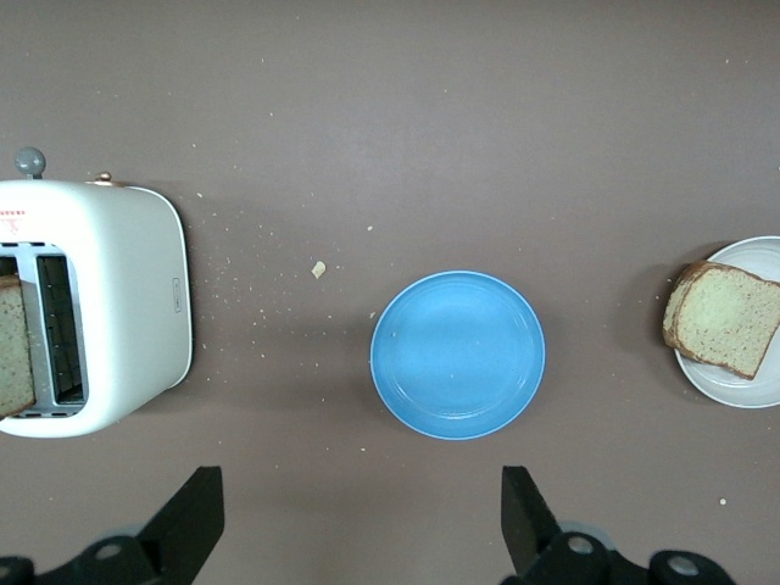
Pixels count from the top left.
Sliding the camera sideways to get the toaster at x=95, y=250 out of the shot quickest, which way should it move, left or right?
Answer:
right
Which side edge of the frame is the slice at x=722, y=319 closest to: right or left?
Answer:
right
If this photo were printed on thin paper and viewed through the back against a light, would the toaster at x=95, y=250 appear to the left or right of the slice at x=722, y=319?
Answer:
right
